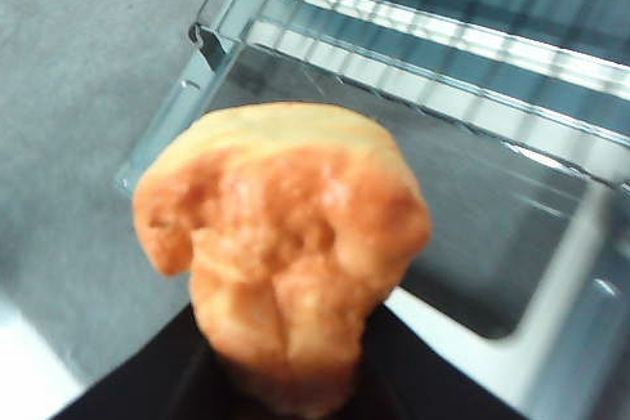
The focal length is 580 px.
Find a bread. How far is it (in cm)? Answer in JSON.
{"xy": [290, 206], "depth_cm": 8.1}
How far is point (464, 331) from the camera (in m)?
0.288
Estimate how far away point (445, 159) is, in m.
0.331
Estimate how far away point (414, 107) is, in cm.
34.7
